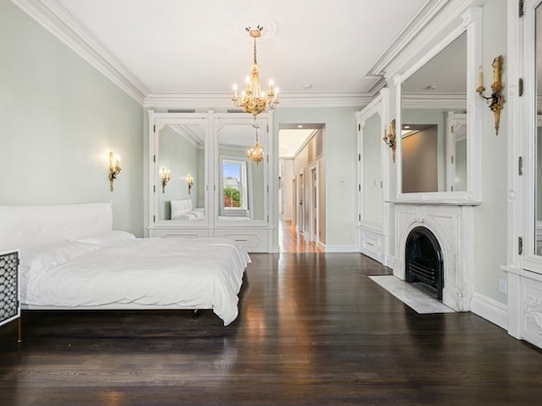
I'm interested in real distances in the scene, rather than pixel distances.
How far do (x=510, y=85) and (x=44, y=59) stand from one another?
4.47 metres

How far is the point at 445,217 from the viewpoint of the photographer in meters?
3.04

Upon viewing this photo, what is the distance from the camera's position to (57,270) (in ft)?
7.61

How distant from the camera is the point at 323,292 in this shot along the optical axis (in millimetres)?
3348

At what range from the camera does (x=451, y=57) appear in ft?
10.2

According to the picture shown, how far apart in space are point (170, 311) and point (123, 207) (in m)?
2.72

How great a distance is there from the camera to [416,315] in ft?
8.98

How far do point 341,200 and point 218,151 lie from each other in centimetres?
267

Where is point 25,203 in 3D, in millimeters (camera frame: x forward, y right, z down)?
(2777, -2454, 5)

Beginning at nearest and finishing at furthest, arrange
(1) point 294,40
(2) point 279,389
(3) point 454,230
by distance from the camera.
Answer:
(2) point 279,389, (3) point 454,230, (1) point 294,40

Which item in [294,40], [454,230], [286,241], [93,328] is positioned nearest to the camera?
[93,328]

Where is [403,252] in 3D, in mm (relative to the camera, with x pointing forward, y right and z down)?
(3874, 1762, 656)

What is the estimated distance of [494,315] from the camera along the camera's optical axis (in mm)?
2533

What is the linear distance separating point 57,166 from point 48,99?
2.42 ft

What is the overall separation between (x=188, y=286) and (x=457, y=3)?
375 cm

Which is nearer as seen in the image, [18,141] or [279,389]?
[279,389]

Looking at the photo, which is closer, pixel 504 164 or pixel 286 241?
pixel 504 164

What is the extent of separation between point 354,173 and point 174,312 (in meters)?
4.37

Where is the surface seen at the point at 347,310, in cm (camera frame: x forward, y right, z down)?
(283, 75, 106)

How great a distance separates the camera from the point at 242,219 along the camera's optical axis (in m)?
5.76

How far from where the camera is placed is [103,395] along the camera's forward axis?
1.55 meters

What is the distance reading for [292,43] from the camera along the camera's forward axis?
381cm
